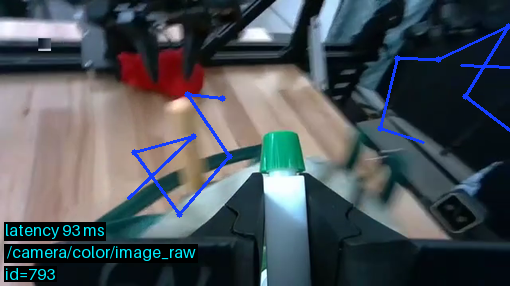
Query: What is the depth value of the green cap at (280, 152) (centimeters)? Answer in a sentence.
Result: I'd say 9.8 cm.
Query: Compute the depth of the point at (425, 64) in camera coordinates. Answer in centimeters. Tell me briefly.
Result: Estimated at 220.5 cm.
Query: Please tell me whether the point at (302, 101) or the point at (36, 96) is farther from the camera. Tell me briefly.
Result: the point at (302, 101)
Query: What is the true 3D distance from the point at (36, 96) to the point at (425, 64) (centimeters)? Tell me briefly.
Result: About 262.8 cm.
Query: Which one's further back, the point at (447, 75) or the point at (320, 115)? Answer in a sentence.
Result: I'd go with the point at (447, 75).
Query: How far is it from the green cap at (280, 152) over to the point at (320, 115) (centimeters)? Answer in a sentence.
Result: They're about 42.3 cm apart.
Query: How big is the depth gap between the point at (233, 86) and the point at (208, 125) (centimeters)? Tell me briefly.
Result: Approximately 9.4 cm.
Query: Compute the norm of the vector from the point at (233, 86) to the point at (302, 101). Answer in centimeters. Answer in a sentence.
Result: I'd say 14.0 cm.
